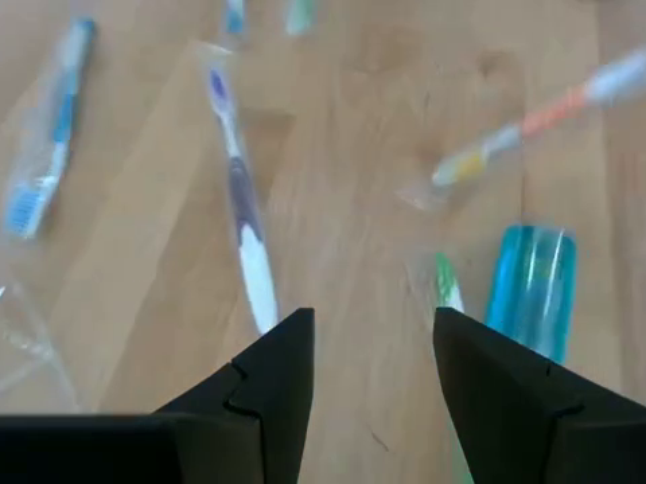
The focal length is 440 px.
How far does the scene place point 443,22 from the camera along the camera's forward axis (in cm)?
30.4

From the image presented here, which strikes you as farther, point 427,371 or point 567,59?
point 567,59

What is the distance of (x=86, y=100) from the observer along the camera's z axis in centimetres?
28.9

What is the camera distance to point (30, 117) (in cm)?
28.6

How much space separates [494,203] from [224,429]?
221mm

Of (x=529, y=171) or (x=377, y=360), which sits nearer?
(x=377, y=360)

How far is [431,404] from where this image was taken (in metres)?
0.192

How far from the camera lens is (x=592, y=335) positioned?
201 millimetres

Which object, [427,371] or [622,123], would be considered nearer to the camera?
[427,371]

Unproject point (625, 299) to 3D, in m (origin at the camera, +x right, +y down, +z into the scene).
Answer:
(0.148, 0.028, 0.208)

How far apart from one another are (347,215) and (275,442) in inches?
7.03

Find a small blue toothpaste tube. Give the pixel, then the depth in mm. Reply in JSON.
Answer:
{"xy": [530, 289], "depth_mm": 198}

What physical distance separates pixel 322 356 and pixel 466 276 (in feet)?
0.270

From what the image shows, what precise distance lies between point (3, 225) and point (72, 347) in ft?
0.301

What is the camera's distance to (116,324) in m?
0.218

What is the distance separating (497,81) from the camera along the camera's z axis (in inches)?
10.88

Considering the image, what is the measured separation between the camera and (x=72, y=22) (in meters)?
0.326

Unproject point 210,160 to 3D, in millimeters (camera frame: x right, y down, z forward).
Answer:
(-67, -48, 261)
